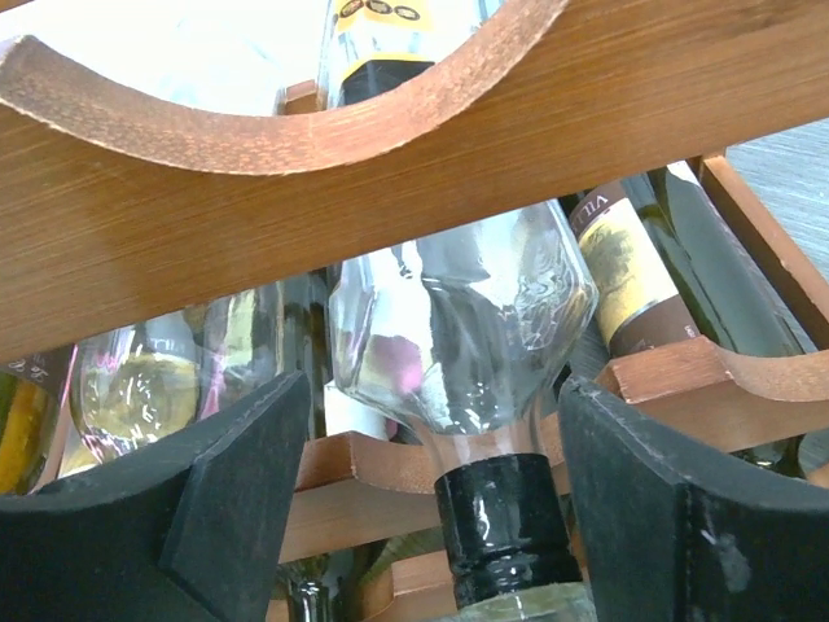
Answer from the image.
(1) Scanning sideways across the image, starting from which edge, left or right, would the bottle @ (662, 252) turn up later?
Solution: left
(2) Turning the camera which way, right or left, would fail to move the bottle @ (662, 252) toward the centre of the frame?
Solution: left
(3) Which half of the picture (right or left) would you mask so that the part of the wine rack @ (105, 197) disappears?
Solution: left
